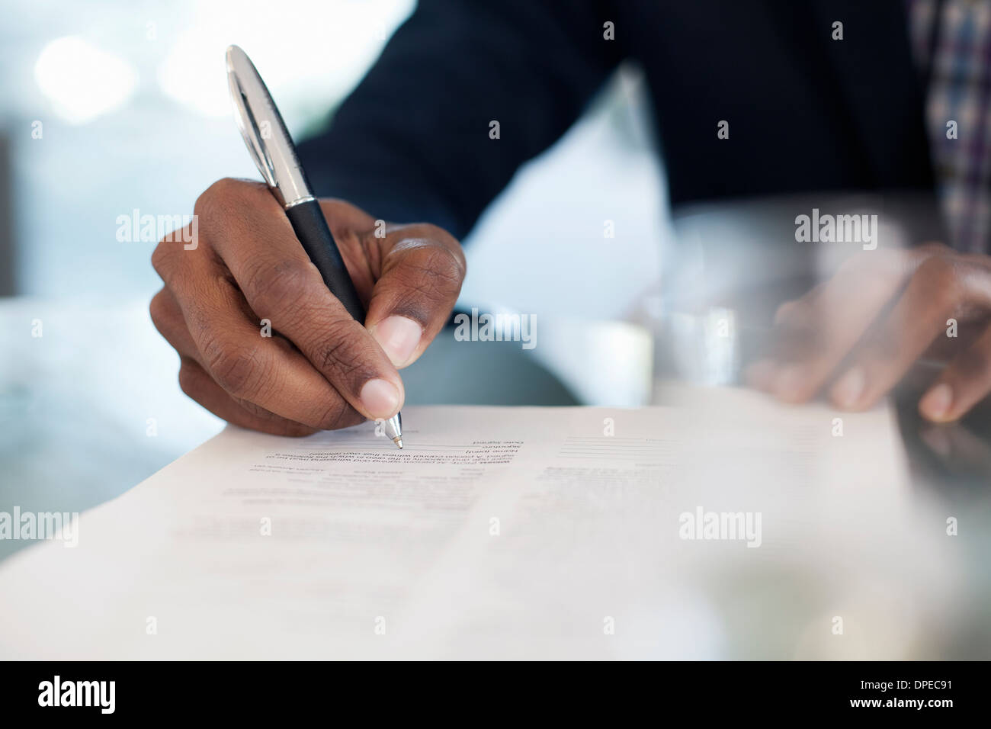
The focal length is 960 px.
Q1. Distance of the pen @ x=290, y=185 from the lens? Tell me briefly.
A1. 29.5 cm or so.

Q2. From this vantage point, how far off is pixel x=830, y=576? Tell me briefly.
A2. That's 22.2 cm.

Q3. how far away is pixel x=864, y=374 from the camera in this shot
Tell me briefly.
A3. That's 31.4 cm.

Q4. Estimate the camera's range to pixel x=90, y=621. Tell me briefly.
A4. It's roughly 20.9 cm from the lens.

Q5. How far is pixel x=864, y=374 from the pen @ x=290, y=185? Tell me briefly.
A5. Around 19.3 cm.

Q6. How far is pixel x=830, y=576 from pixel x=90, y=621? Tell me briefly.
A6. Somewhere around 16.6 cm.

